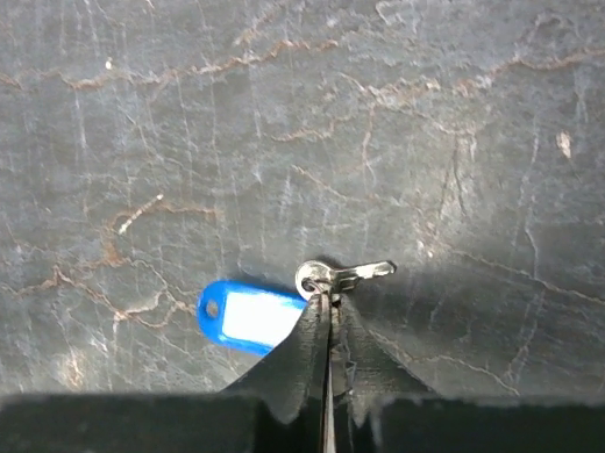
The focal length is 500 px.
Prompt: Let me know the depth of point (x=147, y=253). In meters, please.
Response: 0.206 meters

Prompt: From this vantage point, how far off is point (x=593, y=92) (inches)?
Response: 4.2 inches

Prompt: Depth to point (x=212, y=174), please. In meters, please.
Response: 0.179 meters

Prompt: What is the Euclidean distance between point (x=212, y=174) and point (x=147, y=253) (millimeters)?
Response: 50 millimeters

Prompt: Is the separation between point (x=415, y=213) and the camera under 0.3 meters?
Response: Yes

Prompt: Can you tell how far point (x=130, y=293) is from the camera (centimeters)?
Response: 21.6 centimeters

